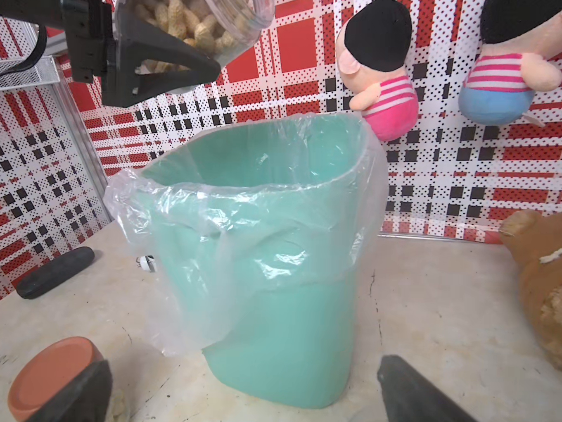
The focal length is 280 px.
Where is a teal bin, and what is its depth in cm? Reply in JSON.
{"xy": [254, 212], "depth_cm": 17.7}
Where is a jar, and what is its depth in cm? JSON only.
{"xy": [216, 14], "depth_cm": 19.2}
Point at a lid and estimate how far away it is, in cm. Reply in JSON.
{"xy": [59, 363], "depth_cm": 28.9}
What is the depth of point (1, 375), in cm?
44.0
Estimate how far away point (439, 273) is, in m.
0.445
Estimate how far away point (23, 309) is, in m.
0.576
